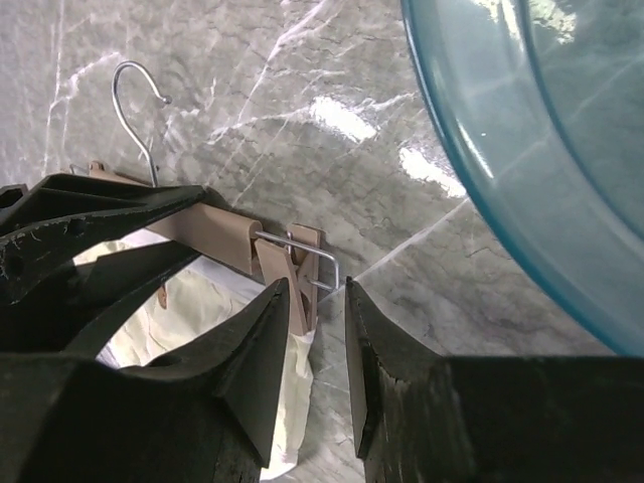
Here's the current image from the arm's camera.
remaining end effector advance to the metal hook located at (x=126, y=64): 6.8 in
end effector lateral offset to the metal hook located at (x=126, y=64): 5.2 in to the left
